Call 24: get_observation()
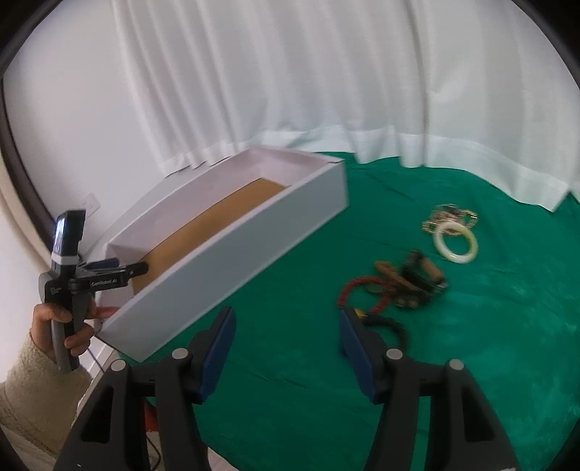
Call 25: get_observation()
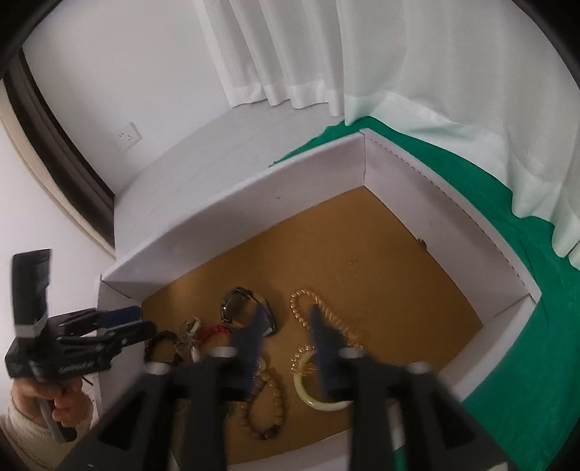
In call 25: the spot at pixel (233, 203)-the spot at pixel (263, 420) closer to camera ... the spot at pixel (263, 420)
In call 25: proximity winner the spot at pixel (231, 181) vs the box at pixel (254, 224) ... the box at pixel (254, 224)
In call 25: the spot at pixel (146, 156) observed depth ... 78.4 centimeters
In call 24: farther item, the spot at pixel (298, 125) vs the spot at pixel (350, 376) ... the spot at pixel (298, 125)
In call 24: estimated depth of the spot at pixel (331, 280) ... 31.0 centimeters
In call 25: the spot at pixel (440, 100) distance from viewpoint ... 27.8 centimeters
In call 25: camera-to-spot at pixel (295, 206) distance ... 33.7 centimeters
